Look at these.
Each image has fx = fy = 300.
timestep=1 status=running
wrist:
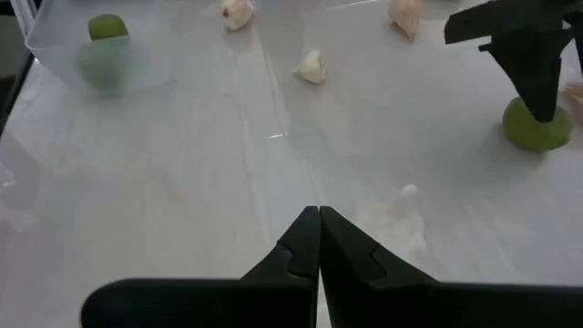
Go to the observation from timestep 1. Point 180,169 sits 0.281 metres from the camera.
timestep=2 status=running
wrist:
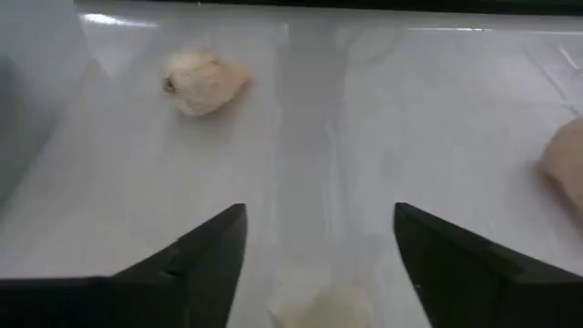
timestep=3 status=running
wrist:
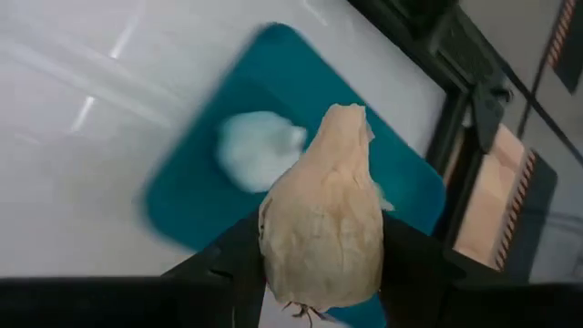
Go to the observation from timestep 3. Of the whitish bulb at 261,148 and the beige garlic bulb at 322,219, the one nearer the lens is the beige garlic bulb.
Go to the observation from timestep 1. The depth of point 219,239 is 0.240 metres.
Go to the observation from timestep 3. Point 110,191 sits 0.181 metres from the camera.
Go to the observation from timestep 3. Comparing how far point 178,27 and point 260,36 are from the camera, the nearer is point 260,36.
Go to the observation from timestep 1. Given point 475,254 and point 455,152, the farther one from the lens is point 455,152.
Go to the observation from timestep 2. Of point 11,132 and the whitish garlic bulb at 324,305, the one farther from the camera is point 11,132.
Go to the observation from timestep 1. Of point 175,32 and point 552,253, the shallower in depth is point 552,253.
